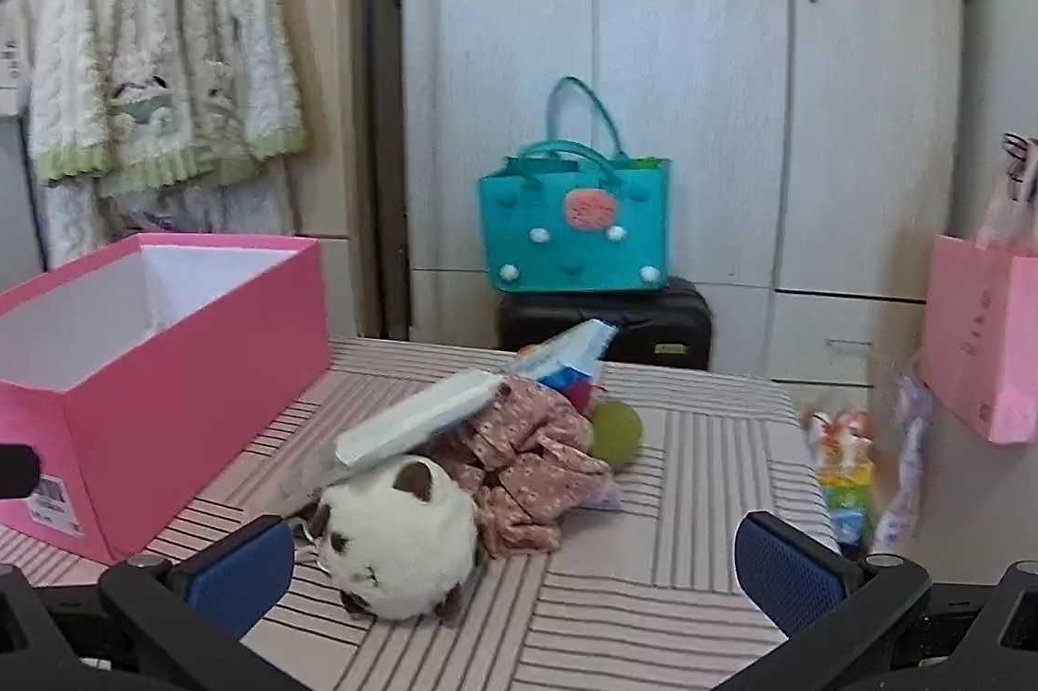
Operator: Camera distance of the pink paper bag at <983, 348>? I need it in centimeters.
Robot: About 81.2 cm from the camera.
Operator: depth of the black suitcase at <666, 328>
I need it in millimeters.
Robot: I'd estimate 1060 mm.
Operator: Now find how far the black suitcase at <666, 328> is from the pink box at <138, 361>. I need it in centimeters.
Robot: Around 85.9 cm, point to point.
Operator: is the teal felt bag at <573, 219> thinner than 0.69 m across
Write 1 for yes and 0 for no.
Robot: 1
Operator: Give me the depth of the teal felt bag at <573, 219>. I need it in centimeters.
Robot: I'd estimate 103.8 cm.
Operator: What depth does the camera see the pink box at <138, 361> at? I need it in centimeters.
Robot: It's about 32.2 cm away.
